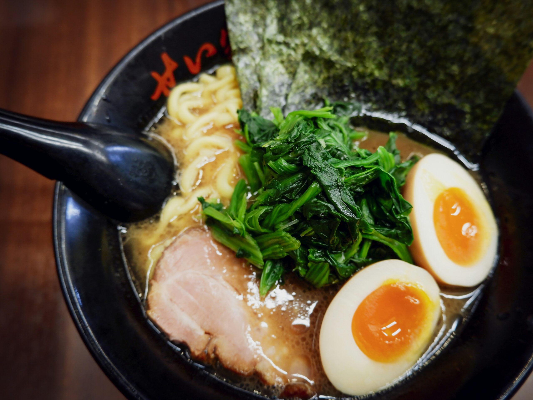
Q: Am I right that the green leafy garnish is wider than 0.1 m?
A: No
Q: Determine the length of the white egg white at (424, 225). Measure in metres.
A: Approx. 0.052 m
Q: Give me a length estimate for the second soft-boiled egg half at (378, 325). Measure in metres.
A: Approx. 0.051 m
